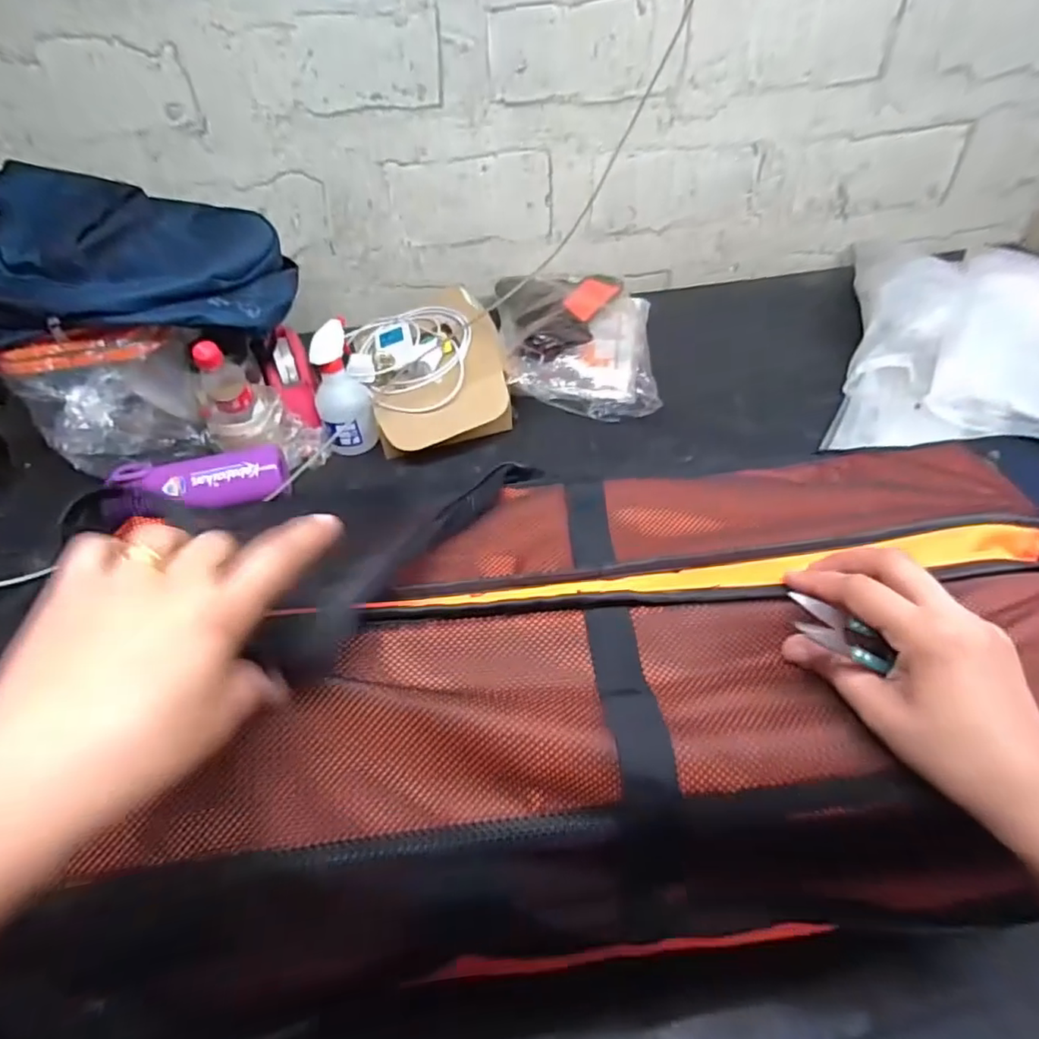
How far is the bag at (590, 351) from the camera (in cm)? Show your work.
Endpoints: (504, 349), (650, 349)
True size ≈ 25.4 cm
Size in the image = 650 − 504 = 146 px
Focal length ≈ 580 px
Distance = focal length × true size ÷ size in the image = 580 × 25.4 ÷ 146 = 100.9 cm
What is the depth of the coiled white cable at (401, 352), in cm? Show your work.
Endpoints: (346, 340), (471, 340)
True size ≈ 19.9 cm
Size in the image = 471 − 346 = 125 px
Distance = focal length × true size ÷ size in the image = 580 × 19.9 ÷ 125 = 92.3 cm
